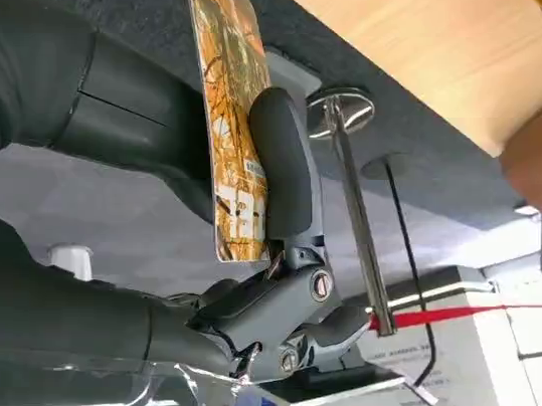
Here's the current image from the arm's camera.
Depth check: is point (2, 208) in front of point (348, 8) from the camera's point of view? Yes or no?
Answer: no
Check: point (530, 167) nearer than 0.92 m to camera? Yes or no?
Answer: yes
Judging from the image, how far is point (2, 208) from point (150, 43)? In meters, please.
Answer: 1.43
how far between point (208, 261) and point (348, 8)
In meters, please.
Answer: 3.41
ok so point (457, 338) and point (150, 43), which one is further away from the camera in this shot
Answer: point (457, 338)
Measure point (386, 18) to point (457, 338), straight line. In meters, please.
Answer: 5.36
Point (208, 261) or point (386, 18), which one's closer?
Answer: point (386, 18)
